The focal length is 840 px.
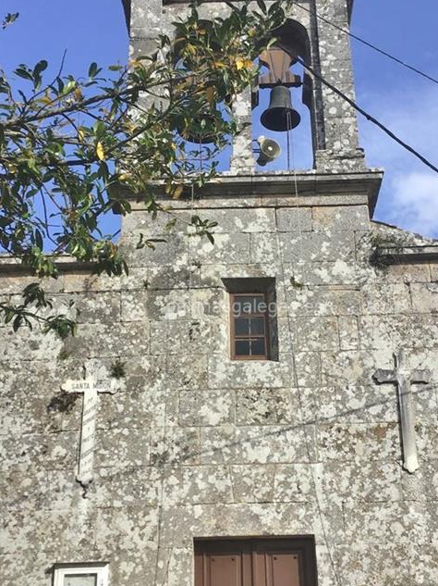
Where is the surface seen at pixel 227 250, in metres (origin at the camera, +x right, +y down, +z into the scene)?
(0.09, -0.43, 8.46)

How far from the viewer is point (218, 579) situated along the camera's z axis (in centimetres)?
740

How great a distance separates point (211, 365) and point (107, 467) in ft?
4.41

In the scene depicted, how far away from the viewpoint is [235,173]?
8.72 m

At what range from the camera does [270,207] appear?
28.3 ft

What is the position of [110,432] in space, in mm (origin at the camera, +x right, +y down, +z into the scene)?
(-1010, 1300, 7807)

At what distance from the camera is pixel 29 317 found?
8.25m

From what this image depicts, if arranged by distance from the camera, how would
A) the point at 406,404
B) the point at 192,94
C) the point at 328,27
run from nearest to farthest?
1. the point at 192,94
2. the point at 406,404
3. the point at 328,27

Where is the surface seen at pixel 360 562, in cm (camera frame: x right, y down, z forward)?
(124, 236, 726)

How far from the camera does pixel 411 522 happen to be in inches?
290

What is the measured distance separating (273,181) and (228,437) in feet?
8.77

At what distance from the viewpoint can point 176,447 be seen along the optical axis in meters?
7.70

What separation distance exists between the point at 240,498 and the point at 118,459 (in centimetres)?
118

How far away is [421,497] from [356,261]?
239 centimetres

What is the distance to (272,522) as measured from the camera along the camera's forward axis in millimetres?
7412

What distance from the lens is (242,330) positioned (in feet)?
27.3

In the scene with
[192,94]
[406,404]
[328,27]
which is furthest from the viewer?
[328,27]

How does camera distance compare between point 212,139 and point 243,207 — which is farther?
point 243,207

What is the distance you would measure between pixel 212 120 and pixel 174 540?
3.63m

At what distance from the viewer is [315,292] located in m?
8.26

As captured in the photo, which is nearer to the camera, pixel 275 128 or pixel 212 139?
pixel 212 139

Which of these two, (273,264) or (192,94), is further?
(273,264)

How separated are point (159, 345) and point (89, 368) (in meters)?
0.71
